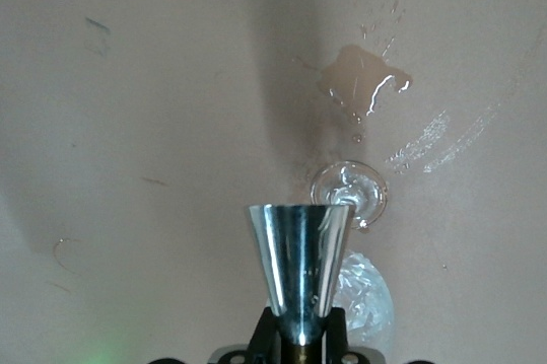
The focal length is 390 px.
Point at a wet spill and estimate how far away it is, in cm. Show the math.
Position in the image: (359, 77)
Edge pixels: (341, 106), (382, 58)
Size in pixels = sqrt((382 - 341)^2 + (106 - 58)^2) = 63 px
Real size: about 4.7 cm
Distance from the camera = focal length * real size / size in pixels = 390 * 4.7 / 63 = 29.1 cm
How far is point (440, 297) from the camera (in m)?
0.404
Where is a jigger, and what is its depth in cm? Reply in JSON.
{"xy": [299, 265], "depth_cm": 12.8}
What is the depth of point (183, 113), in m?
0.332
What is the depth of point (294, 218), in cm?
12.5
